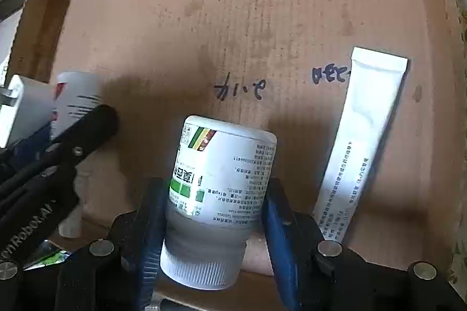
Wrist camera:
Q1. Suppose something hits the white tube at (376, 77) on the side opposite the white bottle at (224, 162). Does the white tube move right or left in the image?
a: right
b: left
A1. b

Q2. In the picture, if the white bottle at (224, 162) slid a little to the right, would the sideways gap between the white bottle at (224, 162) and the white tube widen?
a: no
b: yes
A2. a

